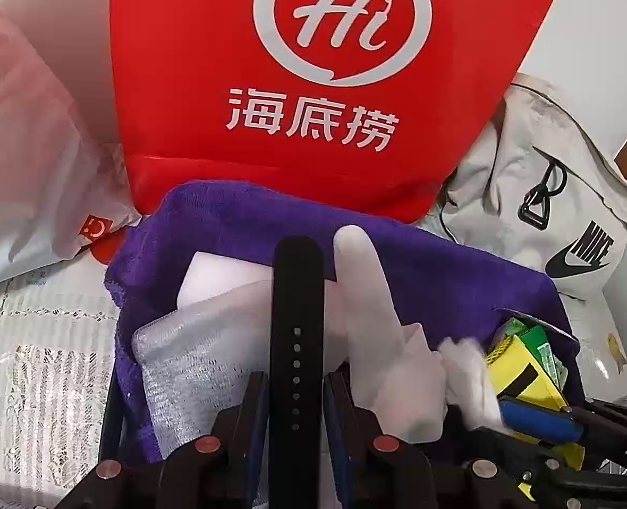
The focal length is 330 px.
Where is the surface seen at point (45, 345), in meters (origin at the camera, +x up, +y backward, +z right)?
(-0.047, -0.137, -0.155)

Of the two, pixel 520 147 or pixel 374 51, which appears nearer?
pixel 374 51

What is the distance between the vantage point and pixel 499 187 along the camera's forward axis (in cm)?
24.1

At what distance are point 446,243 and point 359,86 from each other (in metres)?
0.131

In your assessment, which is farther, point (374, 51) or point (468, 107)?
point (468, 107)

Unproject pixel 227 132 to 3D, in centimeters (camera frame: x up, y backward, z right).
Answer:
(7.1, -17.4, -4.8)

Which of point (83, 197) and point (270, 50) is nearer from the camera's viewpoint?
point (270, 50)

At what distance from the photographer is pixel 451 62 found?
0.485 ft

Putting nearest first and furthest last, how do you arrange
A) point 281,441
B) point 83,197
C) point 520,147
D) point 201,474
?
point 201,474, point 281,441, point 83,197, point 520,147

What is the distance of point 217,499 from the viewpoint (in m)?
0.056

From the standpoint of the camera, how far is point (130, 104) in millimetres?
148

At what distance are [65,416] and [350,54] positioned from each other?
23.9 centimetres

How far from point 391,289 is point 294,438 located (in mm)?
141

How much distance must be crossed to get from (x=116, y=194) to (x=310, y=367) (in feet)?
0.621

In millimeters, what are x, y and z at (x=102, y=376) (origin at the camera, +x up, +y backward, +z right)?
(-63, -140, -114)

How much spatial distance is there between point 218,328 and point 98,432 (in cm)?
9.5

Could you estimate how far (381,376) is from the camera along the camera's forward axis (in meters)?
0.128

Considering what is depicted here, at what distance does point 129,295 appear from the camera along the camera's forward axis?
126mm

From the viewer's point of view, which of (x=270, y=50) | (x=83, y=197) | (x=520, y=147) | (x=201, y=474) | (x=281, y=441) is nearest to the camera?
(x=201, y=474)

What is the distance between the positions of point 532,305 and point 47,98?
15.16 inches

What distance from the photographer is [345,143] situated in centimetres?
18.9

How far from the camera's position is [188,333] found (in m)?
0.118

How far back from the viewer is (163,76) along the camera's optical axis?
0.139m
